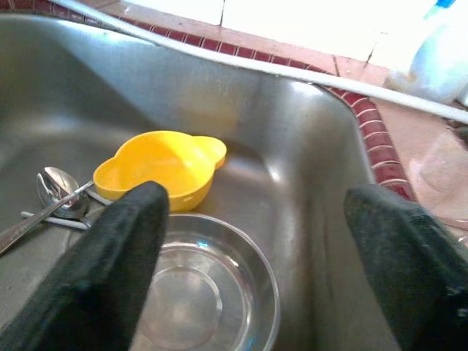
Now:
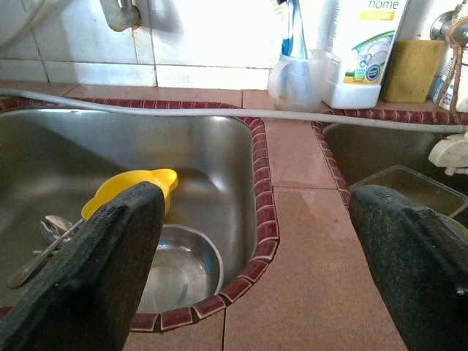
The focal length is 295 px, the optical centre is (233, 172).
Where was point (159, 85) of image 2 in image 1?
[223, 24]
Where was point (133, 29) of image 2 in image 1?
out of view
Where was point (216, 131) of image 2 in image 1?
[293, 102]
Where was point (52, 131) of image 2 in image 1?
[73, 55]
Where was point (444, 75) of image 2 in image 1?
out of view
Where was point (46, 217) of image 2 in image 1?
[47, 169]
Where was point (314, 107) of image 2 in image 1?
[451, 97]
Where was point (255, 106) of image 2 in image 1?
[355, 79]
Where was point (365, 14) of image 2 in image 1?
out of view
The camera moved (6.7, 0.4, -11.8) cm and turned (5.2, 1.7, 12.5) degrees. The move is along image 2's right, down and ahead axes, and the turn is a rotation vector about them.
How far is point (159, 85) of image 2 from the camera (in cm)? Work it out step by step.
Match in image 1: (223, 24)
Lens distortion: small
With the camera's turn undone = (223, 24) rotated by (-5.2, -1.7, -12.5) degrees = (187, 62)
Parallax in x = 187 − 159 = 28 px
Pixels from centre = 187 − 233 = -46 px
Depth = (focal length × move right − pixels from centre × move ahead) ÷ parallax = (295 × 6.7 − (-46) × (-11.8)) ÷ 28 = (1976.5 − 542.8) ÷ 28 = 1433.7 ÷ 28 = 51.2 cm
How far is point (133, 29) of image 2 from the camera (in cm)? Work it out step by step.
Match in image 1: out of view, so can't triangulate
Depth by eye ≈ 46.1 cm
